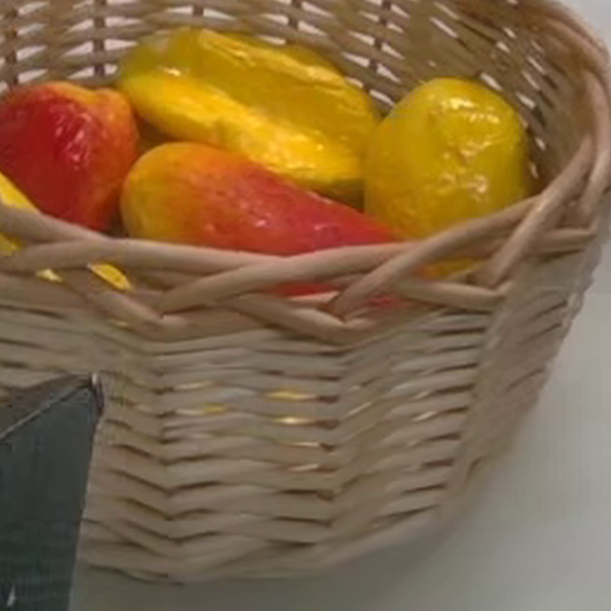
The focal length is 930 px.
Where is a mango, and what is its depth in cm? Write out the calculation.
Position in the image: (271, 105)
Edges: (130, 52), (368, 141)
Size in the image = sqrt((368 - 130)^2 + (141 - 52)^2) = 254 px
True size ≈ 8.4 cm
Depth = focal length * true size / size in the image = 930 * 8.4 / 254 = 30.8 cm
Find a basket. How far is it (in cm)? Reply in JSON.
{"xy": [285, 436], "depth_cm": 19.5}
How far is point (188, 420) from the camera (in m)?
0.191
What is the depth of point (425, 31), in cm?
31.3
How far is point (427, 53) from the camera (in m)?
0.316
